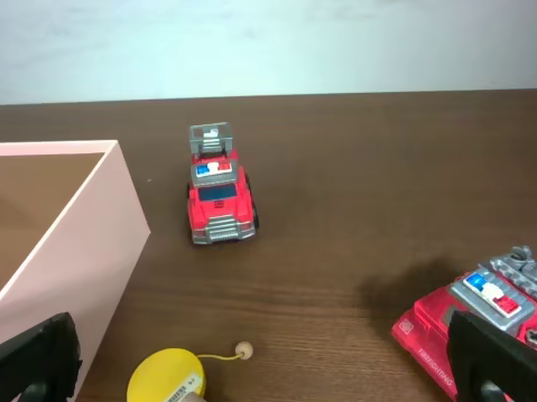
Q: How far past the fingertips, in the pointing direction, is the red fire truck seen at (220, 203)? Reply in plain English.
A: In the pointing direction, the distance still to close between the jaws and the red fire truck seen at (220, 203) is 21.4 cm.
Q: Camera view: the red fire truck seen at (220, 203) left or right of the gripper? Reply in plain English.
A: For alignment with the red fire truck seen at (220, 203), the direction of travel is left.
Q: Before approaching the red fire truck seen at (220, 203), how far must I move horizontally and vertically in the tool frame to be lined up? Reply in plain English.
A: The sideways and vertical offset from the gripper's axis to the red fire truck seen at (220, 203) is 3.0 cm to the left and 6.2 cm down.
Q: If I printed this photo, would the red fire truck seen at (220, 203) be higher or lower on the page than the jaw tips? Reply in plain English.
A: The red fire truck seen at (220, 203) is higher in the photo.
